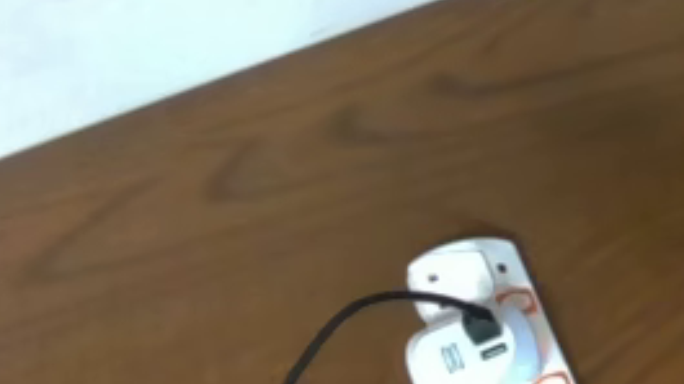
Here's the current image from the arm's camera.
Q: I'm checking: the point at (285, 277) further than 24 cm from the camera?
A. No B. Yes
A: B.
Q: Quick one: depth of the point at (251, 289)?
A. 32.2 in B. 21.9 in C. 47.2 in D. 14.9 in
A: B.
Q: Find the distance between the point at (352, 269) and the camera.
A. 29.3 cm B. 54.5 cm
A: B.
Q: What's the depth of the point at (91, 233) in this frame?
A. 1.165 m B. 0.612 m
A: B.
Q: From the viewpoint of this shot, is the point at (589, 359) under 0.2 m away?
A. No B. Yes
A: A.
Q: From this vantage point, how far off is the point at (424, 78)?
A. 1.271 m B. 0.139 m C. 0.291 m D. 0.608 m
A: D.
